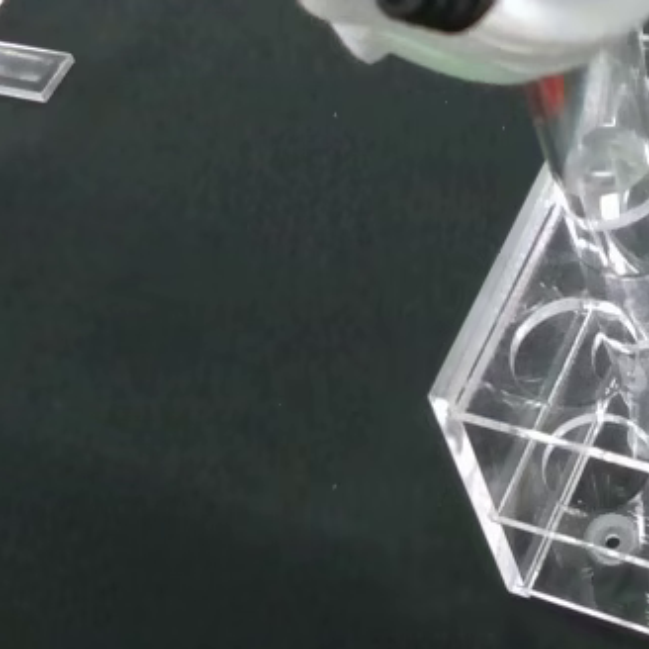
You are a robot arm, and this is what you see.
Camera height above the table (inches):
8.9
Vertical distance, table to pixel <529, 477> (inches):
1.2
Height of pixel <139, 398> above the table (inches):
0.0
